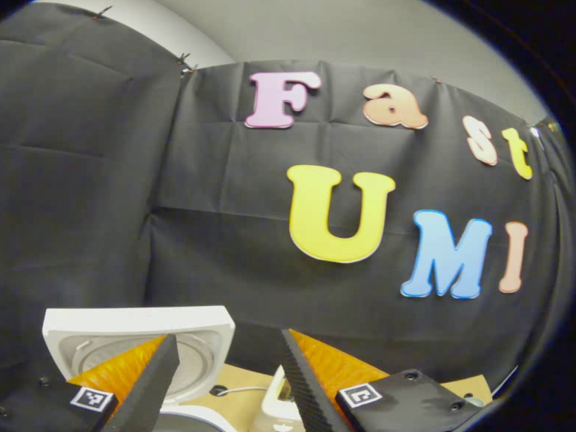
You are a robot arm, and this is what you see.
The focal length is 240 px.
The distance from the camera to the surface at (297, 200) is 31.5 inches.
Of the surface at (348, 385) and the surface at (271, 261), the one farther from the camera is the surface at (271, 261).
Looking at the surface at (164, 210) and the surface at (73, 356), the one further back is the surface at (164, 210).
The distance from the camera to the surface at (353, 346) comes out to 28.1 inches.
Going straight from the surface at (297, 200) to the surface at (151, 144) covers 25.0 inches.
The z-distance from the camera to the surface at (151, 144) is 31.7 inches.
